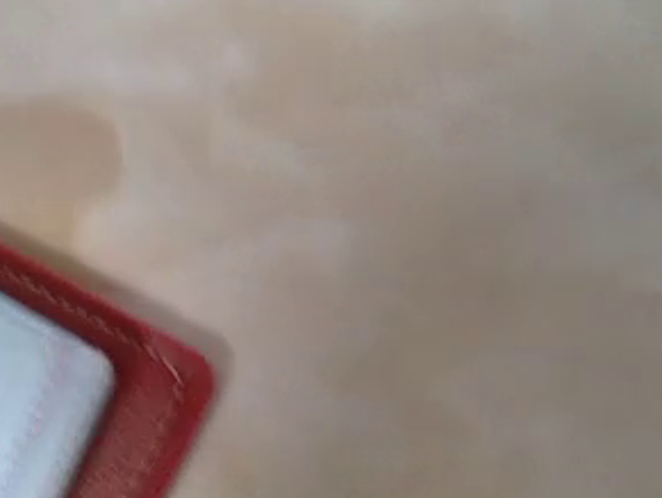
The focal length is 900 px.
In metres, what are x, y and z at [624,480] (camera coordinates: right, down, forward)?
(0.037, 0.029, 0.115)

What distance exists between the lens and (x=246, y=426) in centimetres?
12.0

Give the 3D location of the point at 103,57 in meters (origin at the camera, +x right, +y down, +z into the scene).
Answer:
(-0.031, -0.026, 0.123)

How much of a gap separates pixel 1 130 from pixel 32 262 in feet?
0.063

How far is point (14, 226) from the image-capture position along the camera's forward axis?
124mm

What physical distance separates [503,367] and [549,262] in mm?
14

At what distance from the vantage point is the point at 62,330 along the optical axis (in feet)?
0.385

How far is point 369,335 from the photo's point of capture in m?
0.119

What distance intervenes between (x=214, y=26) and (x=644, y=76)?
0.054 metres

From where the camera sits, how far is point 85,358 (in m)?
0.115

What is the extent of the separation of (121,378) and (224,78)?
0.043 m

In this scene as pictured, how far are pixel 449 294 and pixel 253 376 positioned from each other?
28 mm

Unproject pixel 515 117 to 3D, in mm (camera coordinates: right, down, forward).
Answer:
(23, -16, 117)

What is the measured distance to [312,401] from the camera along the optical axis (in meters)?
0.119

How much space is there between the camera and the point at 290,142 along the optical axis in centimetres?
12.0

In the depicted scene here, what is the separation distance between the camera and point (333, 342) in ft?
0.391

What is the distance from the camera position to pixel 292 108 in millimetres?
120

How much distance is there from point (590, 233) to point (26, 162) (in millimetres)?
76
